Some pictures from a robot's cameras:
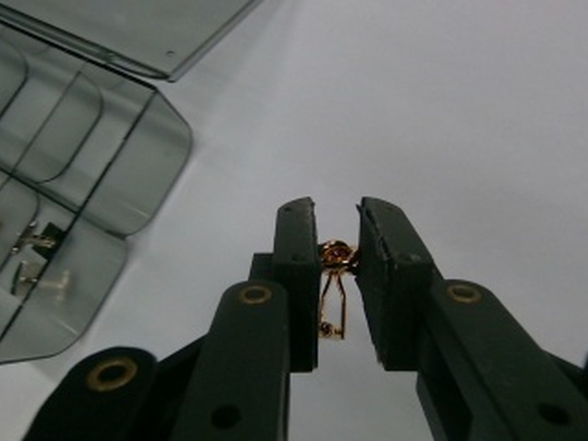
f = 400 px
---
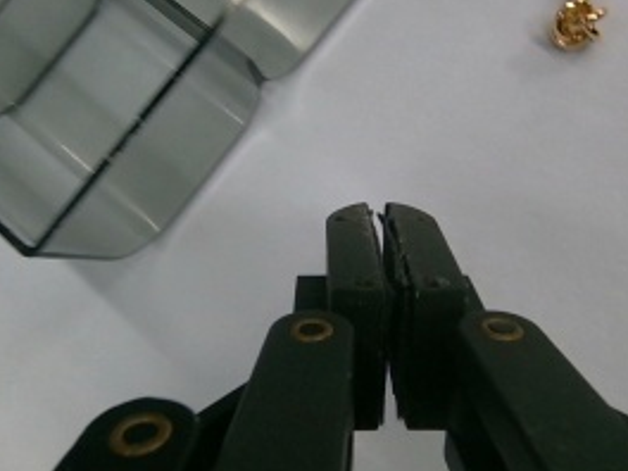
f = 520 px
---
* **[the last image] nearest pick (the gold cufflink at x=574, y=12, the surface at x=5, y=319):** gold cufflink at x=574, y=12
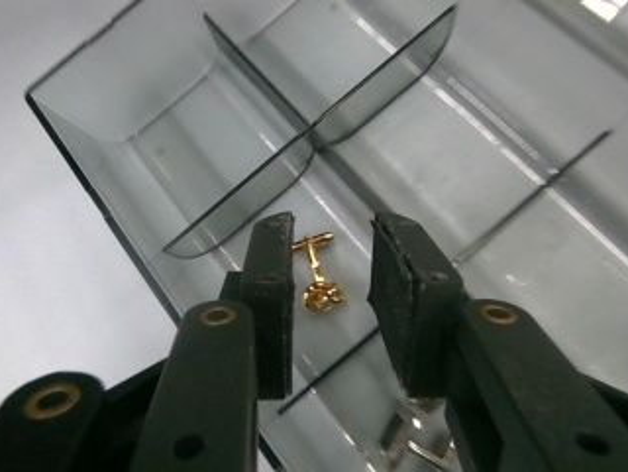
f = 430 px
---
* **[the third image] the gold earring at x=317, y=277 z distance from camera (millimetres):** 142
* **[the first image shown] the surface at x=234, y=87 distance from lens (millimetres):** 209
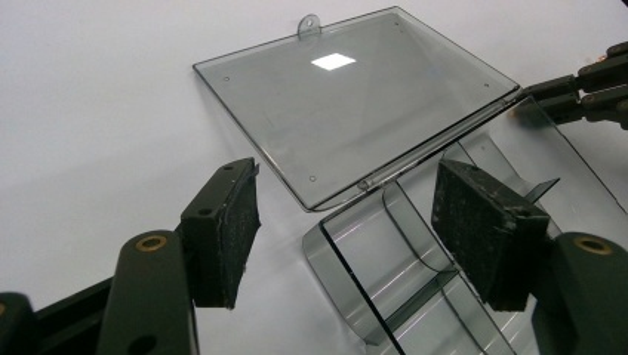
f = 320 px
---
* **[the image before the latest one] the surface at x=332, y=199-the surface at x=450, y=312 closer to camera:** surface at x=450, y=312
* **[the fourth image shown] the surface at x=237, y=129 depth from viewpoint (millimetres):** 196
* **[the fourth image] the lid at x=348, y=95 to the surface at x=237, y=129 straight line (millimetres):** 84
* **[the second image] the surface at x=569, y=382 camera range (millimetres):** 60
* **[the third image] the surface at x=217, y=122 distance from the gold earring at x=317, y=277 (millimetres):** 72
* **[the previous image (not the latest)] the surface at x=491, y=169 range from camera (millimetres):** 142
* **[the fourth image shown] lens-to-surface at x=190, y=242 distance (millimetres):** 71
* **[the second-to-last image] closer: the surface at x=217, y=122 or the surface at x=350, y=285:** surface at x=350, y=285
